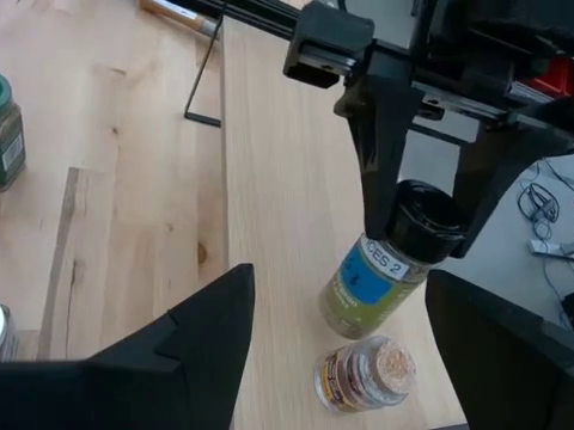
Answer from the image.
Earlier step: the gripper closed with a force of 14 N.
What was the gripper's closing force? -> 14 N
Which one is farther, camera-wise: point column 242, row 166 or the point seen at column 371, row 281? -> Point column 242, row 166
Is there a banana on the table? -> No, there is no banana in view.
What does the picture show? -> Black robot grippers are working over a wooden surface with several small jars, one of them held by its lid.
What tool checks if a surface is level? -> A spirit level
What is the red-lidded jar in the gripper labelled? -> The held jar's lid is black; "CES 2" is visible.
